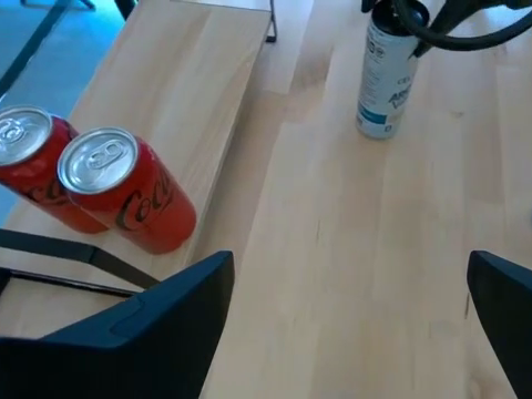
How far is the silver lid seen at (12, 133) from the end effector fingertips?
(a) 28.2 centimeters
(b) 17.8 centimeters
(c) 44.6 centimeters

a

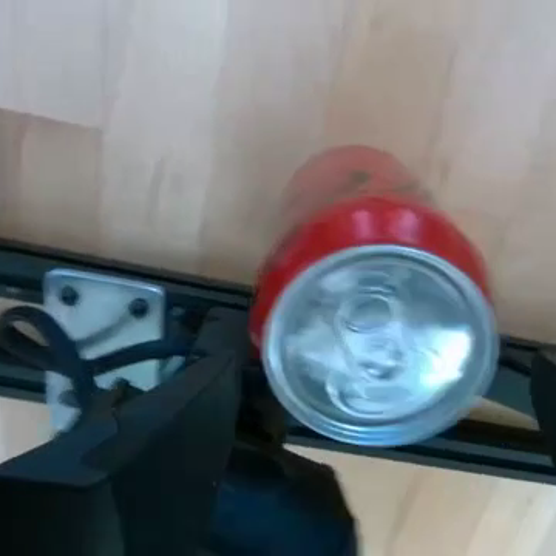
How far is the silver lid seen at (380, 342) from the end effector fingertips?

1.4 centimeters

